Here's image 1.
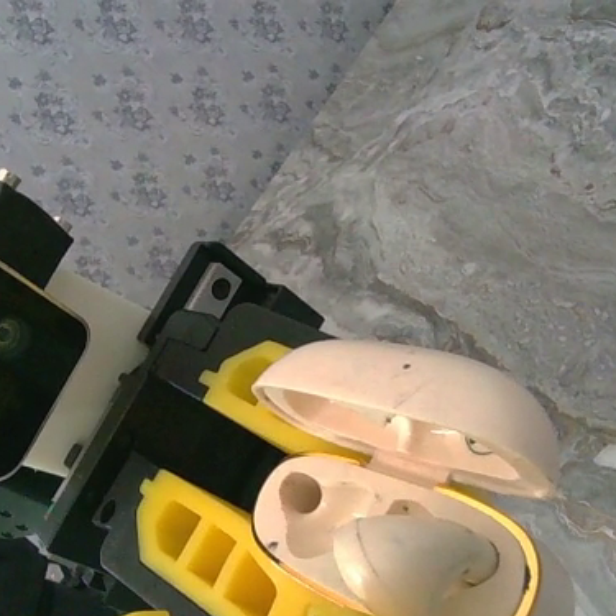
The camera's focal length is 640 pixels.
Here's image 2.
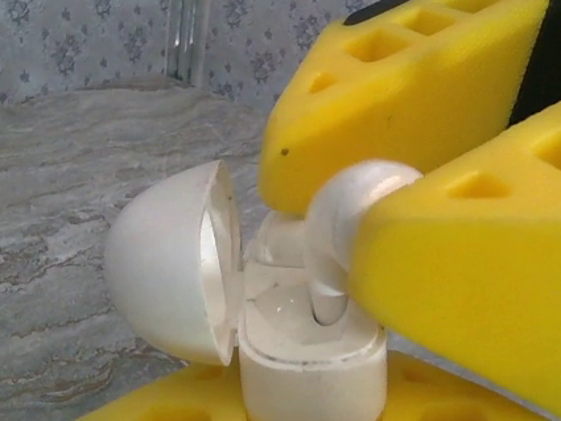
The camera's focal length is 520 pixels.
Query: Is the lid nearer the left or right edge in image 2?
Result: left
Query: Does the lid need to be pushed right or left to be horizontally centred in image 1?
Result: left
